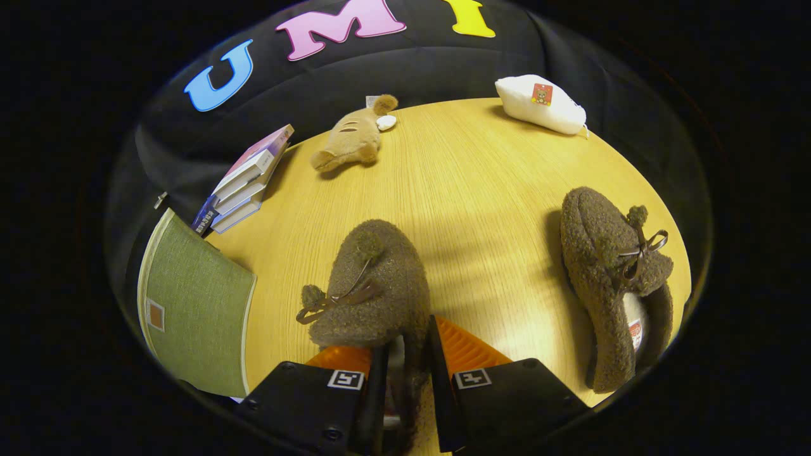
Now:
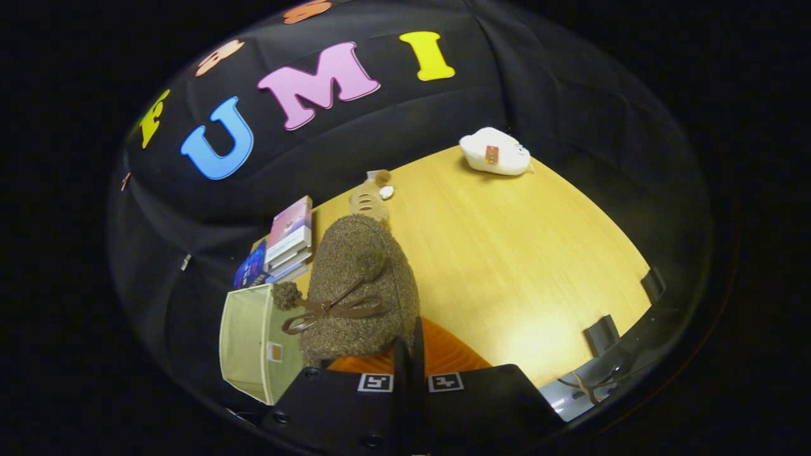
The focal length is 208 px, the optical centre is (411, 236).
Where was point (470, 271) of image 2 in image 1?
[495, 238]
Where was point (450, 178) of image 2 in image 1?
[478, 121]
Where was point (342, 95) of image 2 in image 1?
[360, 31]
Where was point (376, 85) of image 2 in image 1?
[402, 26]
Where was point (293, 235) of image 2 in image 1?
[250, 161]
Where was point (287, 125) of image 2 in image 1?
[291, 56]
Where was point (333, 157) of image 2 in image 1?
[335, 88]
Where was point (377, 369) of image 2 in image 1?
on the gripper
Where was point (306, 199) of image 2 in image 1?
[287, 127]
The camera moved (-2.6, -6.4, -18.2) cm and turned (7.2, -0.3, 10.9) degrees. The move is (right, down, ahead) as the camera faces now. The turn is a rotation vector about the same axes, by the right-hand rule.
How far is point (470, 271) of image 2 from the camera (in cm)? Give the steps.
Same point in image 1: (495, 238)
Lens distortion: small
Corrected for the turn = (495, 238) rotated by (-7.2, 0.3, -10.9) degrees = (498, 248)
Disparity in x = 498 - 470 = 28 px
Pixels from centre = 498 - 411 = 87 px
Depth = (focal length * move right - pixels from centre * move ahead) / disparity = (208 * (-2.6) - 87 * (-18.2)) / 28 = (-540.8 - (-1583.4)) / 28 = 1042.6 / 28 = 37.2 cm
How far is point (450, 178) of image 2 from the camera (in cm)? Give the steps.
Same point in image 1: (478, 121)
Lens distortion: too large to triangulate
Depth ~ 57.7 cm
